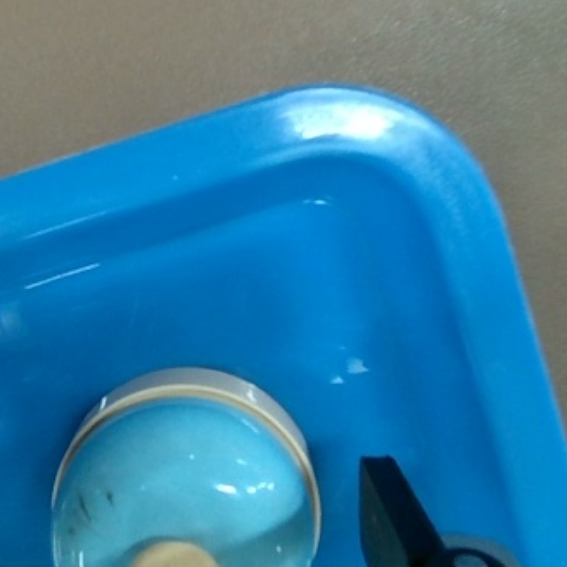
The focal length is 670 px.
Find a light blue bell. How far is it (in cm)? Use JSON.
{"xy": [187, 502], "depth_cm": 13.3}
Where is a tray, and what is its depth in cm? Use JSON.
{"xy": [168, 241], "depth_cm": 16.3}
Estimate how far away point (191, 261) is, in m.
0.17
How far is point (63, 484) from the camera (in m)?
0.15
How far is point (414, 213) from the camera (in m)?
0.14
